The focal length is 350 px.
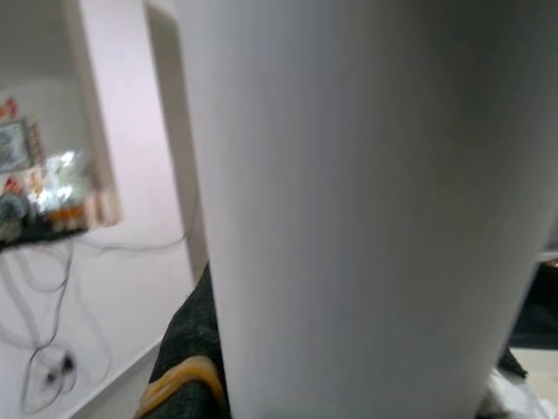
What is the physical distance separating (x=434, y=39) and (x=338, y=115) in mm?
14

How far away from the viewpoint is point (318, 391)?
0.061m

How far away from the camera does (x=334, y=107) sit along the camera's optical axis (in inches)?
1.78

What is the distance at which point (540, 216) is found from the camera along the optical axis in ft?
0.166

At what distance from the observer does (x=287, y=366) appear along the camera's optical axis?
0.061m

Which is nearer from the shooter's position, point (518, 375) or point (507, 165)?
point (507, 165)

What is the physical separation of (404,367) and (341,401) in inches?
0.49

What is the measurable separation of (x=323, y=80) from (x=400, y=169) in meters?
0.015

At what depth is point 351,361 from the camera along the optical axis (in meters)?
0.058

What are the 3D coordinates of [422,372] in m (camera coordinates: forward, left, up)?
(0.059, -0.024, -0.028)

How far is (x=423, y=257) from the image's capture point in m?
0.050

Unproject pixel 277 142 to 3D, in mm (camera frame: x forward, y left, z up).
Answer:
(49, 0, 9)

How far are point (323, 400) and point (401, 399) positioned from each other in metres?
0.014

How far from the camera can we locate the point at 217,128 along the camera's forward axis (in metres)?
0.054

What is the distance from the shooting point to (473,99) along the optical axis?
43 mm

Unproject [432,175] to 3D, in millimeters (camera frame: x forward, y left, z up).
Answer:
(46, -20, 4)

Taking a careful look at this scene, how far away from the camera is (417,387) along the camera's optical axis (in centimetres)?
6.0

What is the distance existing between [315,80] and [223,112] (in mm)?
15
